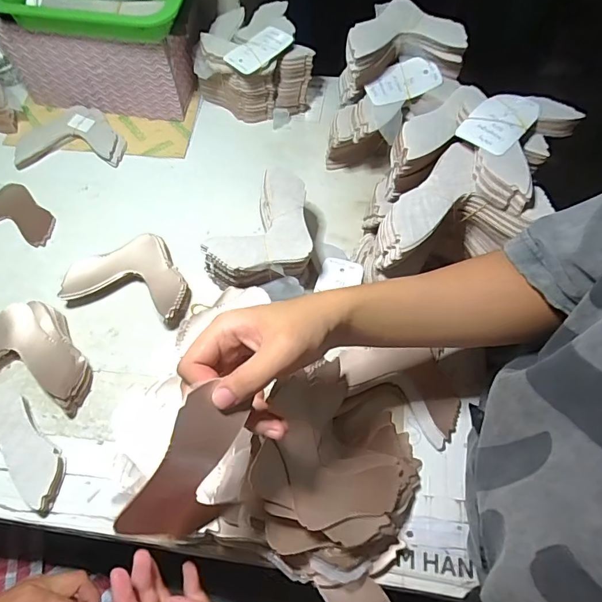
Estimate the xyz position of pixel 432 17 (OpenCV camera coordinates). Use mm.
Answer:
(164, -359, 559)

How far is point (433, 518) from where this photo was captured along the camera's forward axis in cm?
47.4

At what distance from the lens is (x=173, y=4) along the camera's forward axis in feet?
1.76

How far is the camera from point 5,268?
574 millimetres

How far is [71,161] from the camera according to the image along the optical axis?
650mm

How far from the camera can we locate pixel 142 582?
13.10 inches

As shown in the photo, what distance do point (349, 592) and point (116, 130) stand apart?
69.1 cm

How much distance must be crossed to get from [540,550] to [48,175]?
2.374 ft

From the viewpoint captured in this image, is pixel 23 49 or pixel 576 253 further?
pixel 23 49

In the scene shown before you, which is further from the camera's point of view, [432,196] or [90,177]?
[90,177]

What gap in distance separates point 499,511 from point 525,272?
0.19 metres

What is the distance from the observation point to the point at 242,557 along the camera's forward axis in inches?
17.79

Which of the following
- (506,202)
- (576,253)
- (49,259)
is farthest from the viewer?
(49,259)

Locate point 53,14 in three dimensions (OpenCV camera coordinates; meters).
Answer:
(-0.315, -0.364, 0.526)

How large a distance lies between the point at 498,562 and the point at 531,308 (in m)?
0.20

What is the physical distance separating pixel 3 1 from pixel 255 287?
48.6cm

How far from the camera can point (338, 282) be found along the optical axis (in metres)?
0.56

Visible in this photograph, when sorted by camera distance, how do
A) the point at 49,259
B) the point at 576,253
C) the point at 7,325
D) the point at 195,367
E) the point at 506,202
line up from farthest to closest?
the point at 49,259 > the point at 7,325 > the point at 506,202 > the point at 576,253 > the point at 195,367

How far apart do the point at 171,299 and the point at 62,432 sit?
192 millimetres

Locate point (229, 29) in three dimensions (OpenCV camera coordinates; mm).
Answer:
(-114, -428, 674)

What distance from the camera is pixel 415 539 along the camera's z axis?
0.47 m

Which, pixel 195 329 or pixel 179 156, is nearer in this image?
pixel 195 329

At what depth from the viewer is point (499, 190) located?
0.42 metres
